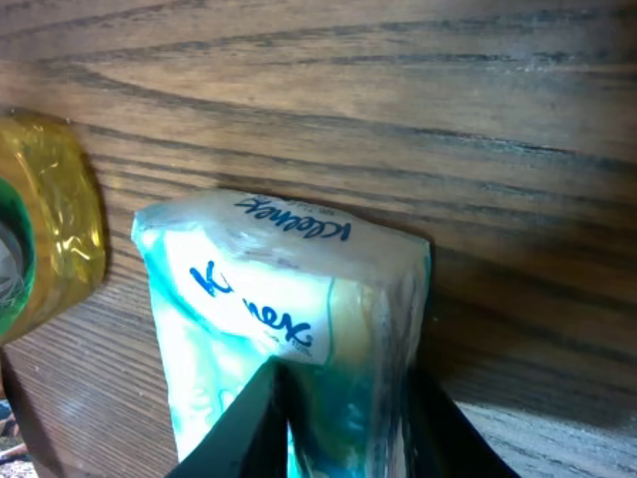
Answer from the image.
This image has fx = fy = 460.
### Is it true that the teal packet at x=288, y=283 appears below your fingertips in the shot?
no

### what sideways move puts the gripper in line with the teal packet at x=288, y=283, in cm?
left: 1.2

